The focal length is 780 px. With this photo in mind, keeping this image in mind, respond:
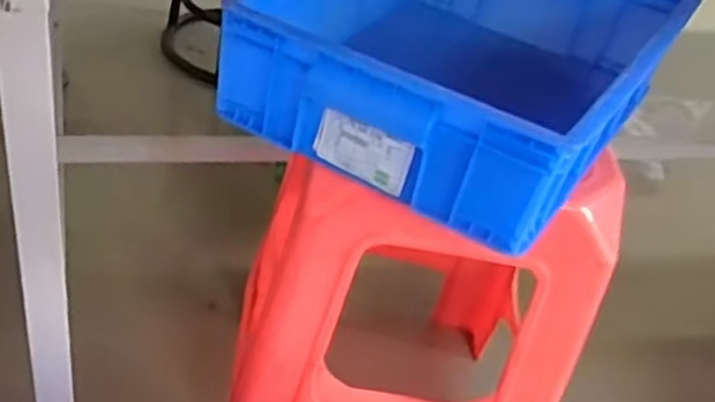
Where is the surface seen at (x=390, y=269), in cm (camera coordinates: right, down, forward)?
(4.9, 11.0, 125.0)

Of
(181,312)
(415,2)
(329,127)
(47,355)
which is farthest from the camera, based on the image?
(181,312)

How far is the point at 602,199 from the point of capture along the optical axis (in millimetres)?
731

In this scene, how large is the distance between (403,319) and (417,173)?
0.665m

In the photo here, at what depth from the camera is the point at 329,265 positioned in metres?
0.730

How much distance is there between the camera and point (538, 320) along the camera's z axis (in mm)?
759

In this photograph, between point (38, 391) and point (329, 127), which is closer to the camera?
point (329, 127)

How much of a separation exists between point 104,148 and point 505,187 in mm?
753

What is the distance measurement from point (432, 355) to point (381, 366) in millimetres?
108

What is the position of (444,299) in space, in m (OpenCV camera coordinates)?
(0.121, 0.146, 1.162)

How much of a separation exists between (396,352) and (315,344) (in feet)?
1.657

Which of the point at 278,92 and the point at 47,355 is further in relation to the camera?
the point at 47,355

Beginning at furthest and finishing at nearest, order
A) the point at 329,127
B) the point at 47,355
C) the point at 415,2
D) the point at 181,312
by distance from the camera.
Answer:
1. the point at 181,312
2. the point at 415,2
3. the point at 47,355
4. the point at 329,127

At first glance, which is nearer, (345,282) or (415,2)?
(345,282)

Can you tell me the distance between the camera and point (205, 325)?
1080 mm

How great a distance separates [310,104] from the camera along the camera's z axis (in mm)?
633

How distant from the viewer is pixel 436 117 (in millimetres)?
584

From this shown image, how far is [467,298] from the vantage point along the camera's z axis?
44.33 inches

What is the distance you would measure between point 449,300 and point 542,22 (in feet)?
1.402

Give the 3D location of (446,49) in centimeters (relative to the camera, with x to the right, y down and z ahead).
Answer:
(9.4, -16.8, 93.0)

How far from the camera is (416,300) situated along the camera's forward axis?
121.8 centimetres

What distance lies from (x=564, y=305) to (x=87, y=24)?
1317 mm

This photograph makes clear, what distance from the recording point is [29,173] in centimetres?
60.3
